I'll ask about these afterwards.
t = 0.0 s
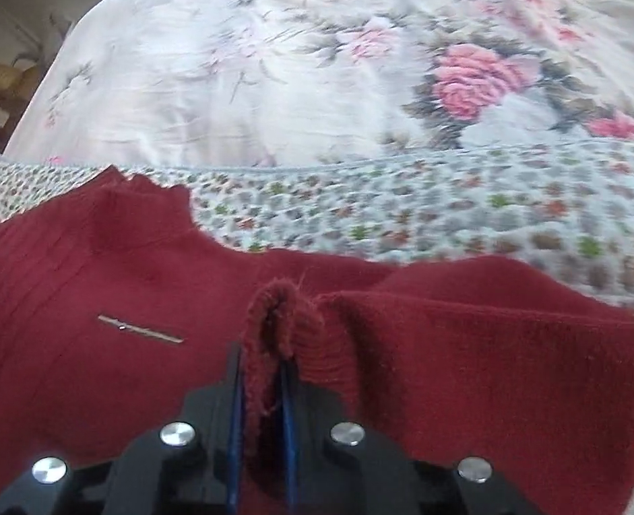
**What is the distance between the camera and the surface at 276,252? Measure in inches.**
That's 12 in.

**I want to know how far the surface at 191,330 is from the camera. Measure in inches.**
Depth: 10 in.

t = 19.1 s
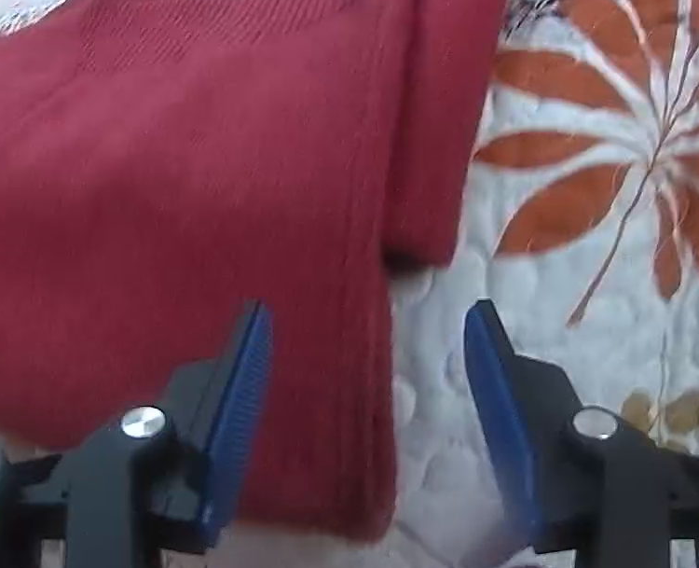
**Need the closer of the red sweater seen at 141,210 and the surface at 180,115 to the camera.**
Looks like the red sweater seen at 141,210.

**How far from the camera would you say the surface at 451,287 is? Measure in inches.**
Around 7 in.

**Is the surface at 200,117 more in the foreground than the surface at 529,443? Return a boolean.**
false

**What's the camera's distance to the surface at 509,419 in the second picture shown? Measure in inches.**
3 in from the camera.

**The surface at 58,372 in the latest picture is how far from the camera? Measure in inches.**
9 in from the camera.

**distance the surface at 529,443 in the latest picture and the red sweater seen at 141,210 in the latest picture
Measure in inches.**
It comes to 7 in.

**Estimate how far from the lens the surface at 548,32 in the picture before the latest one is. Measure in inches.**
17 in, roughly.

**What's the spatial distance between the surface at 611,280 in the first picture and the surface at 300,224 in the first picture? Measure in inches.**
roughly 9 in

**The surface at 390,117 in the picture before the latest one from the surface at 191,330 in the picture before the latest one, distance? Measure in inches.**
It's about 15 in.

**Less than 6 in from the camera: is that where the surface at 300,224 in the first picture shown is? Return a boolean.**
false

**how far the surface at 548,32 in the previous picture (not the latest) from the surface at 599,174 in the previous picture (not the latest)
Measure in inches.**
Roughly 14 in.

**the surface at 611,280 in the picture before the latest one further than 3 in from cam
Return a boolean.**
true

